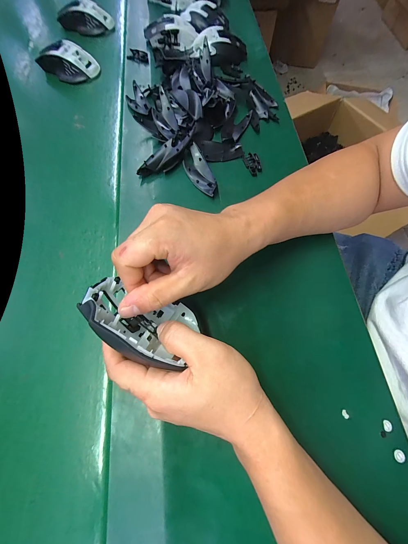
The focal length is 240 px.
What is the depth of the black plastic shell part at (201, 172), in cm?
35.9
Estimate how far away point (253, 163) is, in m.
0.379
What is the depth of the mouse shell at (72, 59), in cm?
44.4
